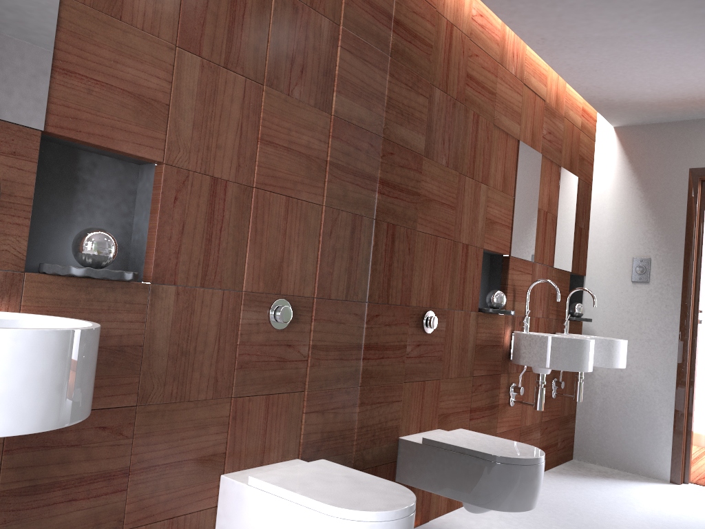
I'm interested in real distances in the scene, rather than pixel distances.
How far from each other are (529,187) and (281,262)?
0.83 metres

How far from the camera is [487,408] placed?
6.45 feet

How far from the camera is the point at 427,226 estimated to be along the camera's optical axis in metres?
2.18

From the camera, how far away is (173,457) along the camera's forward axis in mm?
1671

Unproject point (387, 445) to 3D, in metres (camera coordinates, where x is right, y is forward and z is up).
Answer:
(0.12, 2.19, -0.65)

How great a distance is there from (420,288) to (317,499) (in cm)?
86

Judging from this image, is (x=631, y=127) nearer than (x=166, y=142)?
No

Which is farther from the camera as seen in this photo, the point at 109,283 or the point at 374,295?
the point at 374,295

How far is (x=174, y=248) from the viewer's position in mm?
1649

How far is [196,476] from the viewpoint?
1.73m

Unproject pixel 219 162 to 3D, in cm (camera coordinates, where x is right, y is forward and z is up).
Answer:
(-38, 176, 29)

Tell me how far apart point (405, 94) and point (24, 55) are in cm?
135

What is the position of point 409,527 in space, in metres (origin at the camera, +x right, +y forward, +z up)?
(0.15, 1.60, -0.69)

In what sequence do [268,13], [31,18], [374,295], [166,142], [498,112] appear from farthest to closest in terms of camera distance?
[374,295]
[498,112]
[268,13]
[166,142]
[31,18]

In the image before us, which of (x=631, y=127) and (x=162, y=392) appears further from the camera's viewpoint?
(x=631, y=127)

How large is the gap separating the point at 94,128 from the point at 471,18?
4.45 feet

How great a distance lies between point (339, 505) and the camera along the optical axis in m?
1.55

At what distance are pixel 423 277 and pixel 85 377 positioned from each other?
131cm

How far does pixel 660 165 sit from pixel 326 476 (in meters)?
1.31

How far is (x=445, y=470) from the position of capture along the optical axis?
6.68 ft

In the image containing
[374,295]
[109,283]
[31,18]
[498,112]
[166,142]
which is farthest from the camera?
[374,295]

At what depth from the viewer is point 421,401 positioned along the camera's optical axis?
6.96ft

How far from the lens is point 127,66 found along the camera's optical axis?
1.52 meters
